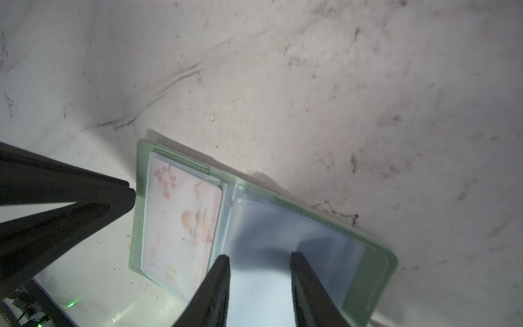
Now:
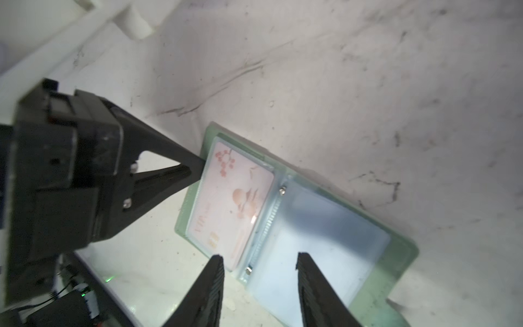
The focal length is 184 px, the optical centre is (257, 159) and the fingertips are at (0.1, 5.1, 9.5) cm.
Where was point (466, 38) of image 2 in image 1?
[433, 38]
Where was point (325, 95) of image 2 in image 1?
[271, 107]
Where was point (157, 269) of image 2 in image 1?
[112, 299]
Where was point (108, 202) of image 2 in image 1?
out of view
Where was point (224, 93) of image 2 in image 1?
[160, 103]
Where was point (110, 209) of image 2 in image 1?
out of view
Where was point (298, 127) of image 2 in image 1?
[243, 143]
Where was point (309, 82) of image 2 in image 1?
[252, 92]
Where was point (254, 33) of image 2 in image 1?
[187, 29]
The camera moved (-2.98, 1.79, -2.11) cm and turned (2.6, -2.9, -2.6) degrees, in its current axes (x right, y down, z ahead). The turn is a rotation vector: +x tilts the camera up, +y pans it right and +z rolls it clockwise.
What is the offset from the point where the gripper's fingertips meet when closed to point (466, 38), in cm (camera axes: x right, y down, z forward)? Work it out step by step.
Match in image 1: (433, 38)
Lens distortion: small, but non-square pixels can throw off triangulation
Depth by eye ≈ 8.6 cm
Right of the camera ≈ 9.8 cm
Down from the camera ≈ -5.3 cm
Offset = (right, down, depth) - fingertips = (9.8, -5.3, 8.6) - (0.1, 5.1, 9.5) = (9.7, -10.4, -0.9) cm
Between the fingers? no
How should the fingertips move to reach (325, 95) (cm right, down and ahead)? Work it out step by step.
Match in image 1: (271, 107)
Lens distortion: small
With the camera's turn undone = (271, 107) rotated by (-2.6, 2.9, 2.6) degrees = (282, 117)
Disparity in x = 282 - 325 = -43 px
Pixels from centre = 282 - 257 = 25 px
Depth = (focal length × move right - pixels from centre × move ahead) / disparity = (184 × (-2.98) - 25 × (-2.11)) / (-43) = (-548.32 - (-52.75)) / (-43) = -495.57 / (-43) = 11.5 cm
Right of the camera ≈ 4.3 cm
Down from the camera ≈ -3.8 cm
Offset = (right, down, depth) - fingertips = (4.3, -3.8, 11.5) - (0.1, 5.1, 9.5) = (4.2, -8.9, 2.0) cm
Between the fingers? no
